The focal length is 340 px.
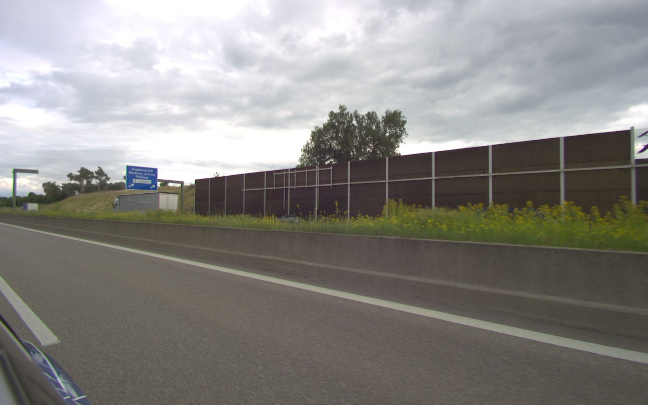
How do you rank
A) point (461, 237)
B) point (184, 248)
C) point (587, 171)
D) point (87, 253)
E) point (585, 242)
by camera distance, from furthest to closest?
1. point (587, 171)
2. point (87, 253)
3. point (184, 248)
4. point (461, 237)
5. point (585, 242)

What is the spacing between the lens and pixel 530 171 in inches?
1053

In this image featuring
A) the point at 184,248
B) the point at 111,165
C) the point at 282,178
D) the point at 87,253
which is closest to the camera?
the point at 184,248

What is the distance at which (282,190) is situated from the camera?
151ft

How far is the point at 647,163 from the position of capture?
22283 millimetres

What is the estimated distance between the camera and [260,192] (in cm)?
4925

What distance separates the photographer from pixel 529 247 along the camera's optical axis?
176 inches

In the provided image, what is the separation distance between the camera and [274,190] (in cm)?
4654

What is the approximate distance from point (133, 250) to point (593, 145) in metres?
29.6

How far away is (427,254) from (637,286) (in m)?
2.45

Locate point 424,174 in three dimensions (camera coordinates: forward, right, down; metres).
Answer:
(32.56, 10.18, -2.47)

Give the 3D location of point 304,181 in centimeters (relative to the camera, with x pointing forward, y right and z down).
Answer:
(4313, -180, -244)

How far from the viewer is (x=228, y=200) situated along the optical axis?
178 ft

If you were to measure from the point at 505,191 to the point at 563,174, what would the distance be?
13.4 feet

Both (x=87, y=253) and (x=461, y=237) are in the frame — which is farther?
(x=87, y=253)

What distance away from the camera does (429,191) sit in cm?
3217

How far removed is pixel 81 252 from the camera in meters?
11.4

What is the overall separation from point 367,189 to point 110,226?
2612cm

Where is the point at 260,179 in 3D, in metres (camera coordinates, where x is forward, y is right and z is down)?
(49.25, -8.60, -3.06)

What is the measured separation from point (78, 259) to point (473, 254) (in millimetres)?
10798

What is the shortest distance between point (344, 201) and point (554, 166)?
20.2 meters

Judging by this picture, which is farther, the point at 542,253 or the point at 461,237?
the point at 461,237

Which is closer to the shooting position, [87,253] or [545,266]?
[545,266]
